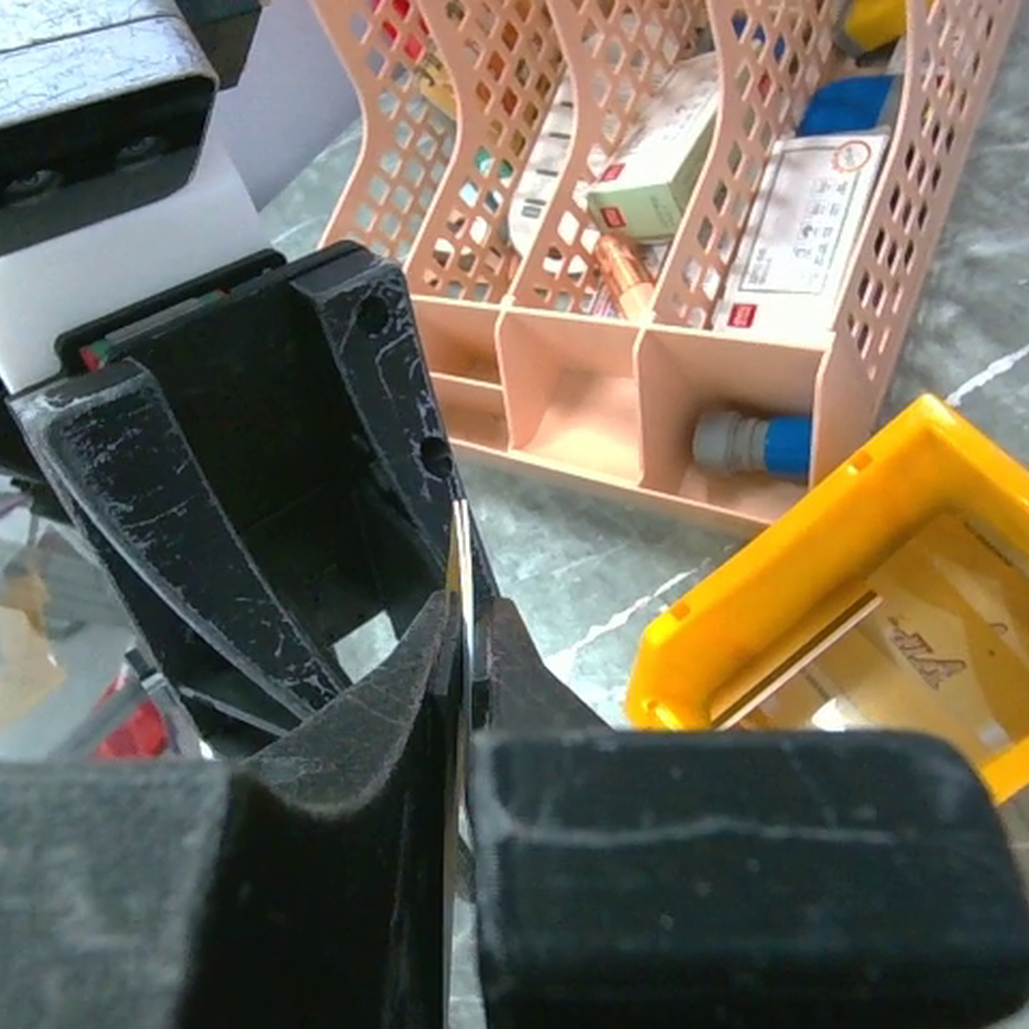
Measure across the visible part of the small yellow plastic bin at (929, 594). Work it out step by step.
True span ≈ 11.7 cm
Opposite edges: (788, 515), (1019, 790)
Span in the image = √((1019 - 788)² + (790 - 515)²) = 359 px
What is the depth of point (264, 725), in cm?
17.6
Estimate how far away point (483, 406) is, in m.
0.479
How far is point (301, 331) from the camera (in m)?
0.168
